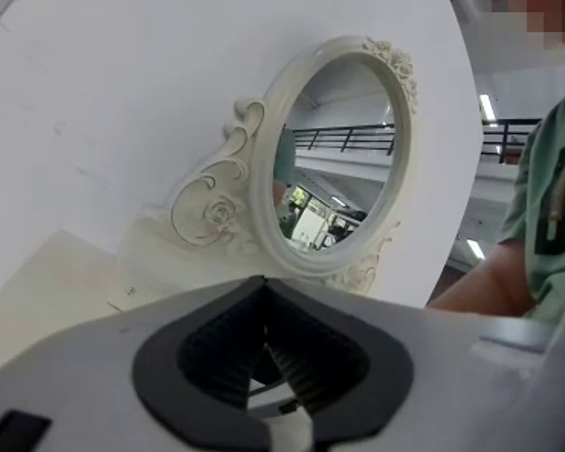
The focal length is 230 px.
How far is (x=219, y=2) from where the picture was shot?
12.17 inches

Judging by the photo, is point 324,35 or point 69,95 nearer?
point 69,95

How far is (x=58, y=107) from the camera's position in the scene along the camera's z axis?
10.06 inches

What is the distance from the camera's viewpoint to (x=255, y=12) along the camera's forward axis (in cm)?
34.9

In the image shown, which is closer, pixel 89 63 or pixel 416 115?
pixel 89 63

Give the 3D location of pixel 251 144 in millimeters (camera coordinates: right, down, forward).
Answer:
(-60, -156, 421)

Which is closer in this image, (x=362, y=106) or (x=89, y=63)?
(x=89, y=63)

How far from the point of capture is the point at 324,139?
1.862 ft

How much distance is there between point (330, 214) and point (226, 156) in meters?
0.354

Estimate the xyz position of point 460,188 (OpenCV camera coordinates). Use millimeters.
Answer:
(948, -149, 1078)

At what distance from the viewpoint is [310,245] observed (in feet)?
2.105

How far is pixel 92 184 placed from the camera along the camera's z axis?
331mm

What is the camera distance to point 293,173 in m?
0.546

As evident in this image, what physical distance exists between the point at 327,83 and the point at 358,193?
0.333 metres

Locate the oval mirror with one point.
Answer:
[336, 165]

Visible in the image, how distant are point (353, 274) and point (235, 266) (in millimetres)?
382

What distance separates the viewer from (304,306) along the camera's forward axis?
0.091 m

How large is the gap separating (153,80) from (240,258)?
403 mm
